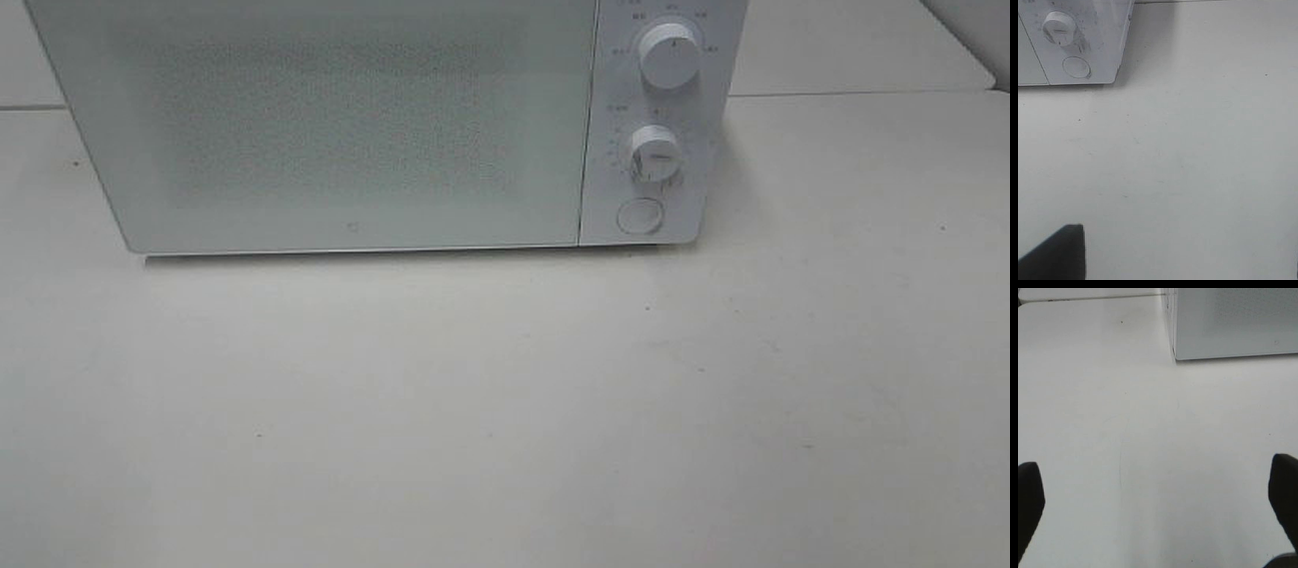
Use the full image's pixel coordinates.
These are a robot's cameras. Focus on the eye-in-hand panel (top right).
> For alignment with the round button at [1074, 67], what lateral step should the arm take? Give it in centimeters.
left by 14.9cm
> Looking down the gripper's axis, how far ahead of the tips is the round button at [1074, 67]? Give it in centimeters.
41.1cm
